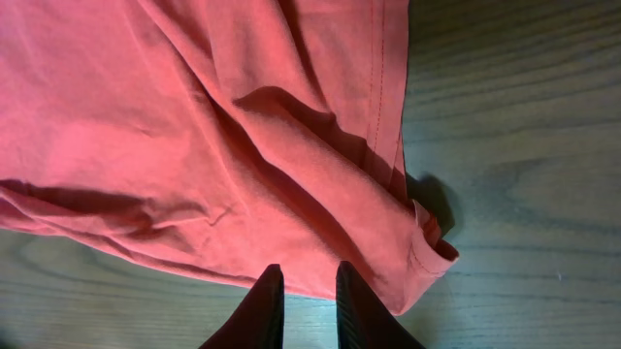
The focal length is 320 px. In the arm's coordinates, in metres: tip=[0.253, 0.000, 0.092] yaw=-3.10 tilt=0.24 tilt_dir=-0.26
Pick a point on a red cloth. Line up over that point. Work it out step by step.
Red cloth: at (201, 146)
Where the gripper would land: (346, 177)
Gap right in the picture ≈ -0.099 m
Gap up in the picture ≈ 0.008 m
Picture right, in the arm's axes = (cos(yaw), sin(yaw)) = (cos(-3.10), sin(-3.10)) = (-0.999, -0.042)
Picture up, in the arm's axes = (-sin(yaw), cos(yaw)) = (0.042, -0.999)
Move = gap right × picture right + gap up × picture up = -0.099 × (-0.999, -0.042) + 0.008 × (0.042, -0.999) = (0.099, -0.004) m
Target = tip + move = (0.253, 0.000) + (0.099, -0.004) = (0.352, -0.004) m
Length of the move = √(0.099² + (-0.004)²) = 0.099 m
Already lined up (within 0.02 m)? 0.099 ≥ 0.02, so no
